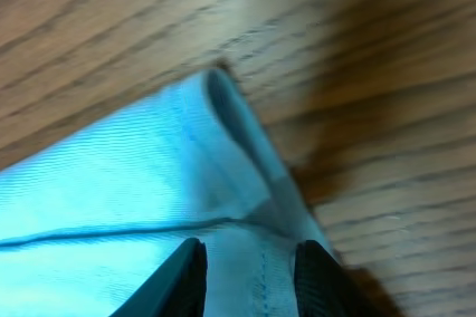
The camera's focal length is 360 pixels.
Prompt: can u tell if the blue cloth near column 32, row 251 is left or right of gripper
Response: left

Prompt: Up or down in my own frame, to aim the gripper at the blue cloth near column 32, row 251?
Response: down

